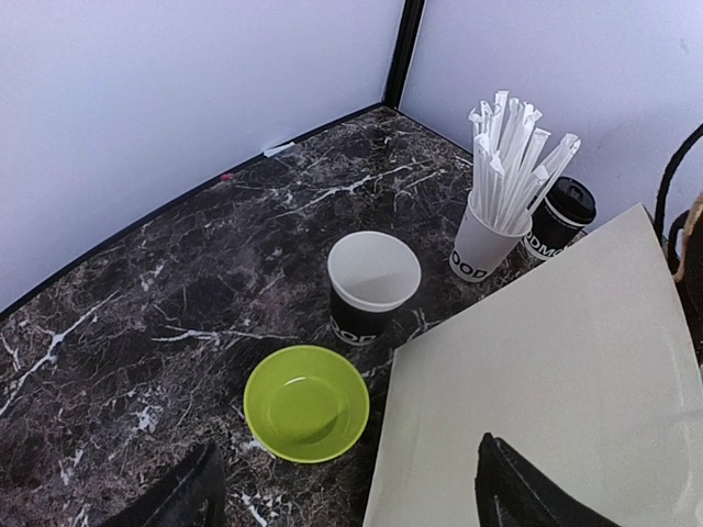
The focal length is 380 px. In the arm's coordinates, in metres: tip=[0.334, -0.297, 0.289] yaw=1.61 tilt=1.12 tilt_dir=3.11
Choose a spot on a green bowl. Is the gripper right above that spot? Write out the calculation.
Green bowl: pixel (305, 395)
Going straight down, the gripper lands at: (308, 509)
Gap right in the image: about -0.006 m
Gap up in the image: about 0.113 m
Image right, in the arm's axes = (cos(yaw), sin(yaw)) = (cos(1.61), sin(1.61)) = (-0.039, 0.999)
Image up, in the arm's axes = (-sin(yaw), cos(yaw)) = (-0.999, -0.039)
Move = gap right * image right + gap up * image up = -0.006 * (-0.039, 0.999) + 0.113 * (-0.999, -0.039) = (-0.113, -0.010) m
New position = tip + move = (0.334, -0.297) + (-0.113, -0.010) = (0.221, -0.307) m
Distance to move = sqrt((-0.113)^2 + (-0.010)^2) = 0.113 m
Lined up (within 0.02 m)? 0.113 >= 0.02, so no
